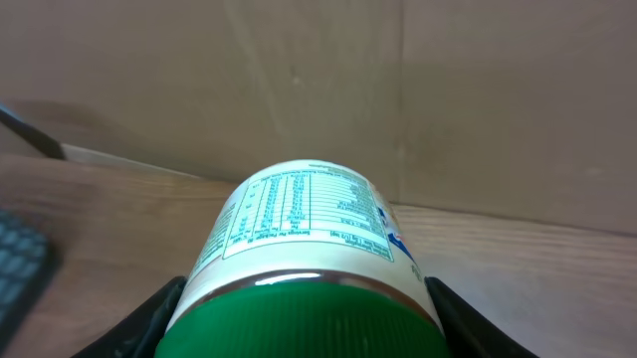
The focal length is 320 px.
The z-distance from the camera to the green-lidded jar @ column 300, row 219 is 7.9 cm.
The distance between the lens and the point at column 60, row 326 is 46.3 cm.
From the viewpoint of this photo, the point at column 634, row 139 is 26.7 cm away.
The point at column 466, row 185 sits 38.1 cm from the camera.
